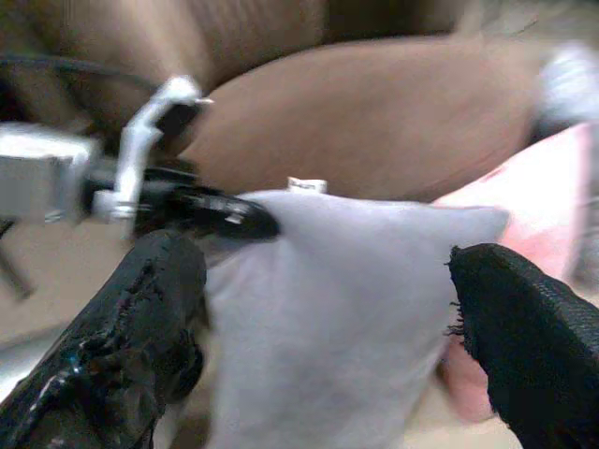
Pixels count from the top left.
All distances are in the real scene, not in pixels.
Q1. how far away is the point at (244, 249) from the point at (343, 322)
A1. 11.6 cm

Q2. Would you say the point at (343, 322) or the point at (75, 333) is farther from the camera?
A2. The point at (343, 322)

Q3. How far is the point at (250, 409) from where the picture was taken?
A3. 39.1 cm

Q4. How much distance separates the camera from the point at (376, 383)?
A4. 39.7 cm

Q5. From where this photo was taken, how far away is the point at (166, 132)?
A5. 27.0 cm

